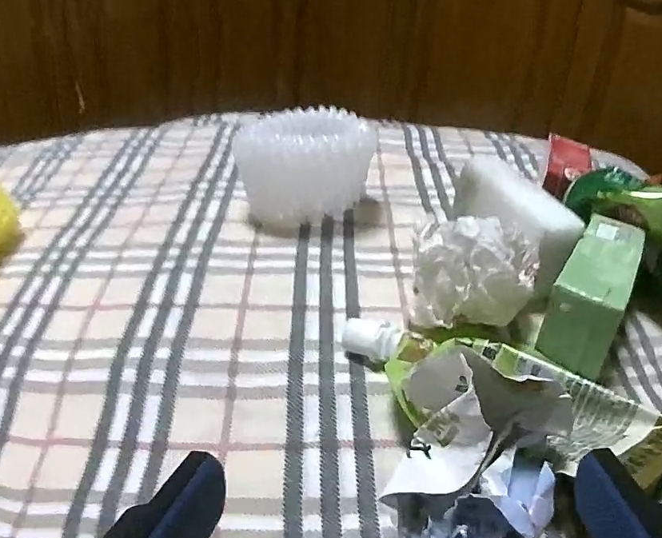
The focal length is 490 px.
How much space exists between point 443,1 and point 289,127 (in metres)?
0.88

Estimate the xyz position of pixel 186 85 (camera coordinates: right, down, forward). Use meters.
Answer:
(-0.425, -0.531, 1.322)

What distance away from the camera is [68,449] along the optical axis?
0.541ft

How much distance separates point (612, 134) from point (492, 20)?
34.0 cm

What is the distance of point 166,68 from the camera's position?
1.25 metres

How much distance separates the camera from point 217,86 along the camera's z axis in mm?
1376

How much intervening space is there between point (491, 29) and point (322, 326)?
894mm

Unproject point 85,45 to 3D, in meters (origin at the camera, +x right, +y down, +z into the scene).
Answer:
(-0.654, -0.592, 1.082)

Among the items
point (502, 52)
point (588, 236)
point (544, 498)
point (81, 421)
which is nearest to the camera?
point (544, 498)

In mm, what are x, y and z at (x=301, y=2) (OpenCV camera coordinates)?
(-114, -817, 1361)

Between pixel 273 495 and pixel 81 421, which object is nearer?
pixel 273 495

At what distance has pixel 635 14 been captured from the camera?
623 mm

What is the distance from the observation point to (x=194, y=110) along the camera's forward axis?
138.0cm

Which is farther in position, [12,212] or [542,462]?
[12,212]

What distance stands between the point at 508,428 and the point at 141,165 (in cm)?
32.2

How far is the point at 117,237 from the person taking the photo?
0.911ft

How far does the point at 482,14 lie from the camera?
0.89 metres

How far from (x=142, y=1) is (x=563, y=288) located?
1.32m

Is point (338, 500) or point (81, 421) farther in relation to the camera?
point (81, 421)

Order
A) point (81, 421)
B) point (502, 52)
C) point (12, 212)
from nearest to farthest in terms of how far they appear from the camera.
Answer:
point (81, 421), point (12, 212), point (502, 52)

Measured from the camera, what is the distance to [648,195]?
215 mm

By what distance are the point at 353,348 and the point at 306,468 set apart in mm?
61

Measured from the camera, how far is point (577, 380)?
0.531ft
